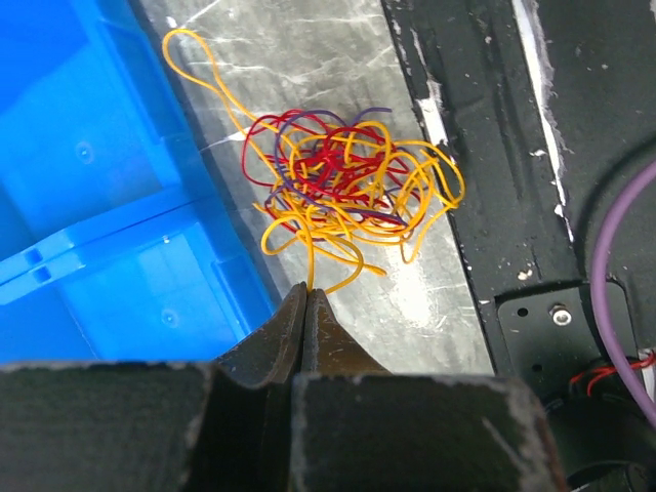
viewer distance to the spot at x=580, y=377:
25 centimetres.
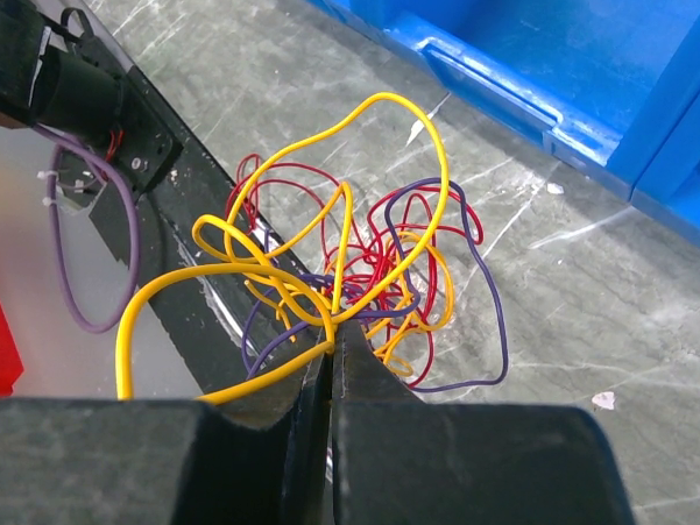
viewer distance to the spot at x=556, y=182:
24 centimetres.
